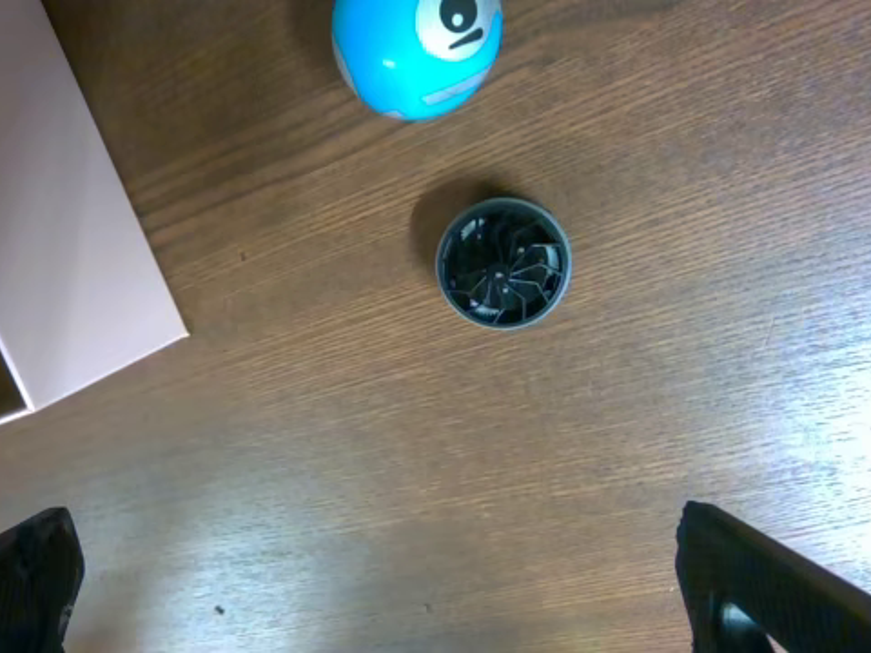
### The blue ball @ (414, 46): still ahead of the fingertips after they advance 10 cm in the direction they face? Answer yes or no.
Yes.

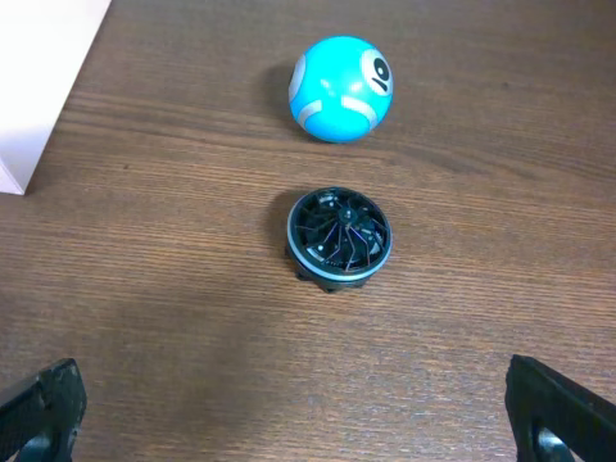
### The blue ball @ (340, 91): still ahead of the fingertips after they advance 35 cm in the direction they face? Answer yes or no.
No.

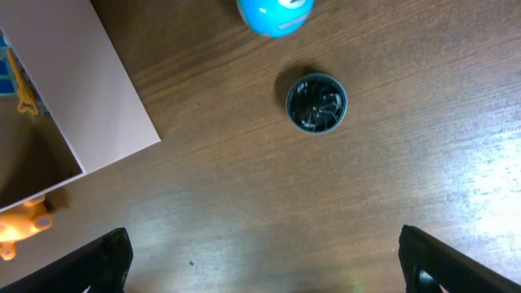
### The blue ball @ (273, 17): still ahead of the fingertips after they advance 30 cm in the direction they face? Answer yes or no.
No.

